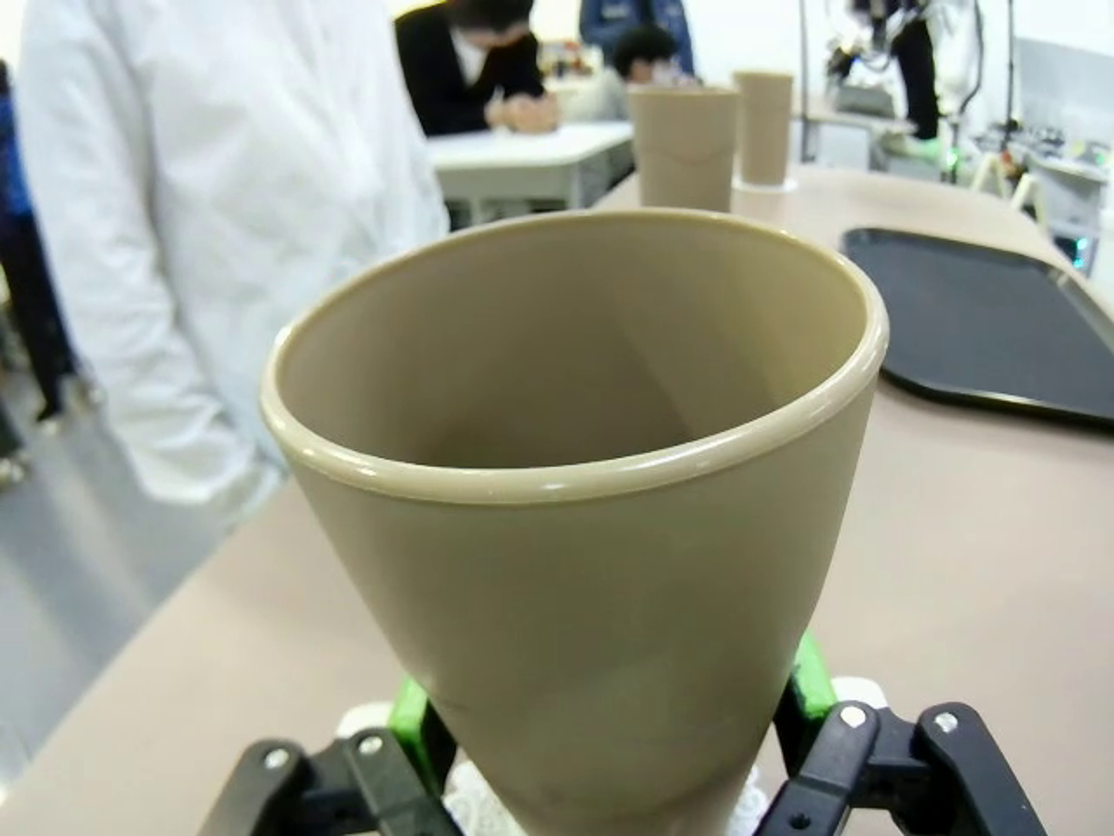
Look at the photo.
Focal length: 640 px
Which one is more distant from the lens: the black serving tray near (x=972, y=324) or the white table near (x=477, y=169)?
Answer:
the white table
